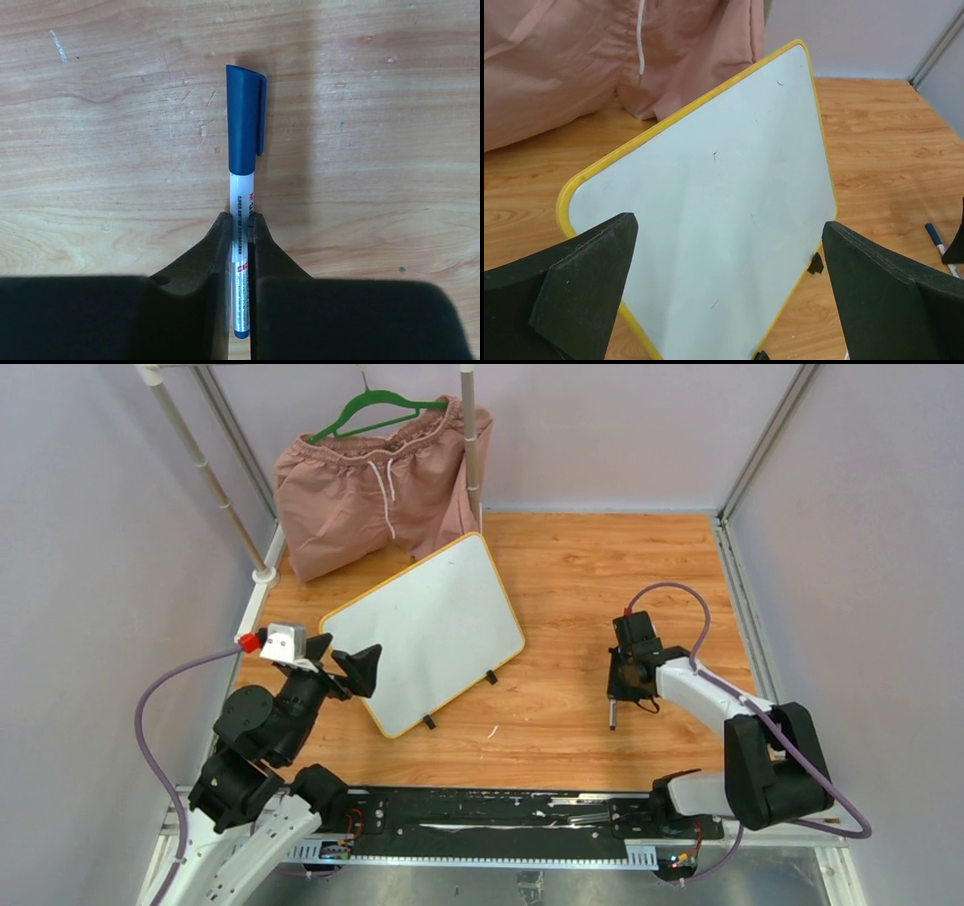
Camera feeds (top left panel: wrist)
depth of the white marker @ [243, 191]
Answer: about 13.3 cm
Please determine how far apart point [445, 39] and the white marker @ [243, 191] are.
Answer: about 9.2 cm
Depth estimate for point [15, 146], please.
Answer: about 14.7 cm
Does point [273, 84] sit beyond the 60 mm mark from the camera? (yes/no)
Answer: yes
